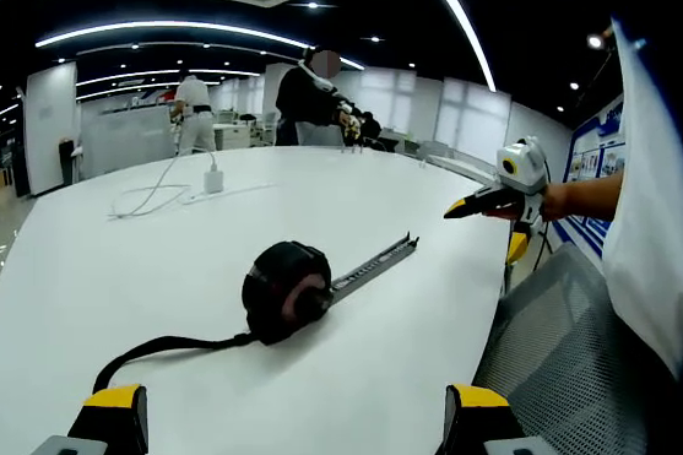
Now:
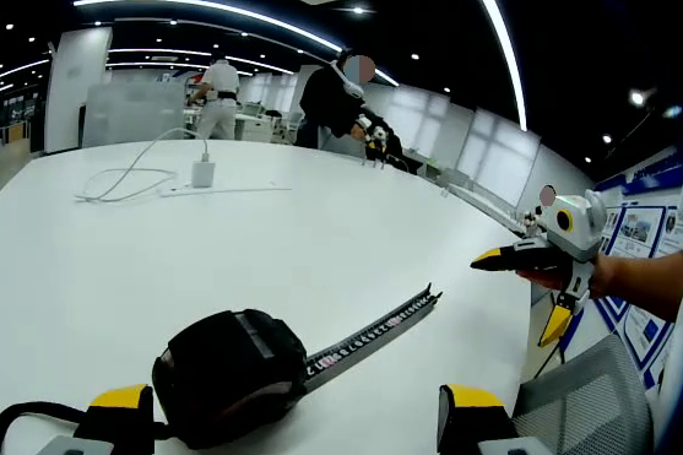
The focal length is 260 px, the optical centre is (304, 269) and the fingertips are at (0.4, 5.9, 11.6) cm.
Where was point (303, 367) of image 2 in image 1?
[329, 275]
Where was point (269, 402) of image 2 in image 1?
[313, 295]
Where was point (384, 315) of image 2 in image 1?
[376, 255]
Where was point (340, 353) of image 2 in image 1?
[349, 279]
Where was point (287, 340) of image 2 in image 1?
[318, 253]
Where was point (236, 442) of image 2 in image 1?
[293, 338]
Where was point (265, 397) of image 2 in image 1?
[311, 289]
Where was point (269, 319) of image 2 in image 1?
[304, 245]
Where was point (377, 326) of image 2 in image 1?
[372, 262]
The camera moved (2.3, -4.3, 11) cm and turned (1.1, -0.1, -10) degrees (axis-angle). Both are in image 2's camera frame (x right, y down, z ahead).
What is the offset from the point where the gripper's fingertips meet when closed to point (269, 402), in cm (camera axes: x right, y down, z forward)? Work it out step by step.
In image 1: (313, 295)
Lens distortion: too large to triangulate
Estimated depth: about 12.7 cm
Right of the camera: about -1.9 cm
Down from the camera: about 7.2 cm
From the fingertips = (right, down, depth) - fingertips = (-1.9, 7.2, 12.7) - (0.4, 5.9, 11.6) = (-2.3, 1.3, 1.1) cm
Between the fingers? maybe
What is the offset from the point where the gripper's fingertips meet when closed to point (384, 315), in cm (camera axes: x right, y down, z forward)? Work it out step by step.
In image 1: (376, 255)
Lens distortion: small
Corrected for the turn = (376, 255) rotated by (-1.1, 0.1, 10) degrees = (377, 273)
Shift in y = 273 - 315 = -42 px
Pixels from centre = 273 - 269 = 4 px
Depth = (focal length * move down - pixels from centre * move ahead) / shift = (260 * (-4.3) - 4 * 11) / (-42) = (-1118 - 44) / (-42) = -1162 / (-42) = 27.7 cm
Right of the camera: about 8.9 cm
Down from the camera: about 5.1 cm
From the fingertips = (right, down, depth) - fingertips = (8.9, 5.1, 27.7) - (0.4, 5.9, 11.6) = (8.5, -0.8, 16.1) cm
Between the fingers? no
